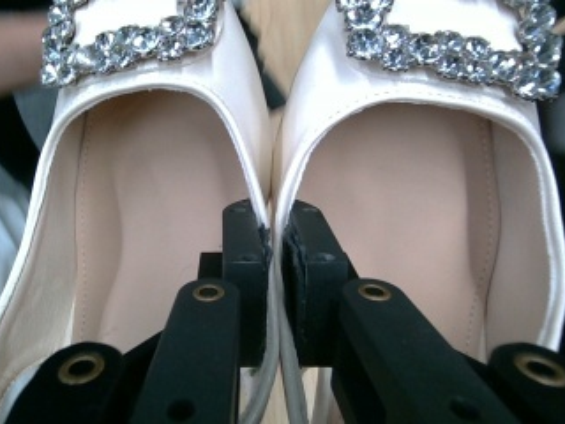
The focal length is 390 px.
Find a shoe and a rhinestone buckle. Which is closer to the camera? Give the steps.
Shoe: at (410, 154), depth ≈ 14.0 cm
Rhinestone buckle: at (463, 59), depth ≈ 8.9 cm
Depths: 8.9 < 14.0
Closer to the camera: rhinestone buckle
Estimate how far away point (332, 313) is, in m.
0.076
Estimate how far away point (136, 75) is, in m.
0.102
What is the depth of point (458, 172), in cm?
13.4
